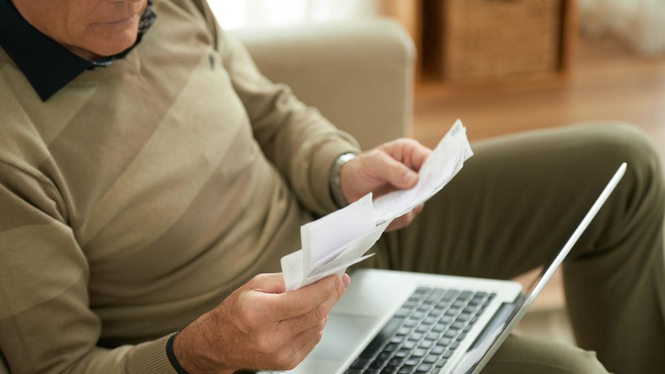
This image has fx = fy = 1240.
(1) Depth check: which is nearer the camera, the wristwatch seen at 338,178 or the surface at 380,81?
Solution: wristwatch seen at 338,178
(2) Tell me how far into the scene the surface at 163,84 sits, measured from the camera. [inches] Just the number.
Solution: 52.3
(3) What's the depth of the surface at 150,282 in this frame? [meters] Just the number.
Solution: 1.284
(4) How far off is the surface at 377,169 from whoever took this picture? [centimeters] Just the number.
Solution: 133.4
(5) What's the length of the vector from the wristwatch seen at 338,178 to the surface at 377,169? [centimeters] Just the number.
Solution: 6.9
